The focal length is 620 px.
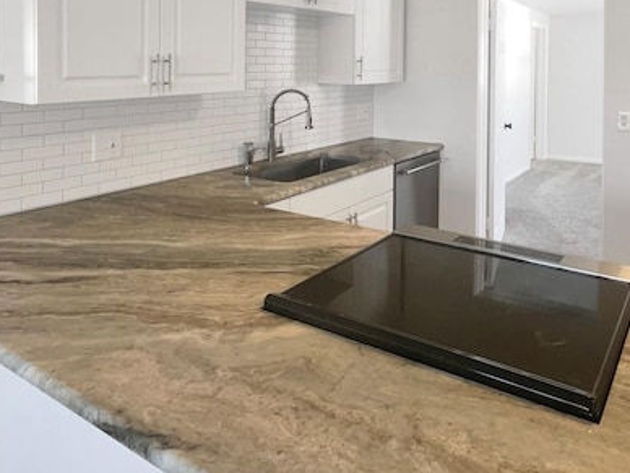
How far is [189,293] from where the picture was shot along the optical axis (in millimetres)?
1577

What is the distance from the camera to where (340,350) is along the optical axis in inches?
48.6

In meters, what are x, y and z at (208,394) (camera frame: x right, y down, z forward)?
(-0.18, 0.27, 1.10)

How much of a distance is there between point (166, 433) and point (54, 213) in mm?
1720

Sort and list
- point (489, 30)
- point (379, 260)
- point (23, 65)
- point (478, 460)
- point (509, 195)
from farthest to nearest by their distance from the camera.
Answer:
point (509, 195), point (489, 30), point (23, 65), point (379, 260), point (478, 460)

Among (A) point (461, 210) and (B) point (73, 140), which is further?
(A) point (461, 210)

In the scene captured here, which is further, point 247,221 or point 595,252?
point 595,252

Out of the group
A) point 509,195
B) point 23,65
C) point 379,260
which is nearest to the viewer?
point 379,260

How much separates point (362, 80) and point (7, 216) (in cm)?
219

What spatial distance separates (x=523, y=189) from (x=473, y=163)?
12.0 ft

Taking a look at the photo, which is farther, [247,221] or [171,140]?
[171,140]

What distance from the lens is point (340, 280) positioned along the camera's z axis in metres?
1.58

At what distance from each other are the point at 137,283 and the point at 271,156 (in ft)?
6.53

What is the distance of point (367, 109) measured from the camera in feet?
14.5

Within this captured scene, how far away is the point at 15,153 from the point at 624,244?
10.2ft

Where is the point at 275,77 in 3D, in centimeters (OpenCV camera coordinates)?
(-22, -93, 364)

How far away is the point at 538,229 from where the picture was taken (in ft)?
18.0

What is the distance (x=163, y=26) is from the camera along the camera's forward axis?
8.30 feet

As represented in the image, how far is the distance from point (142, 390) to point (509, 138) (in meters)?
6.91

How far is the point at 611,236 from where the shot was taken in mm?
3479

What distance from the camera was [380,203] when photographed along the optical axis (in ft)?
11.8

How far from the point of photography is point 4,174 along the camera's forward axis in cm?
246

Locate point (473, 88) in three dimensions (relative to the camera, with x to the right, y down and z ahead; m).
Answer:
(1.06, -0.99, 3.97)
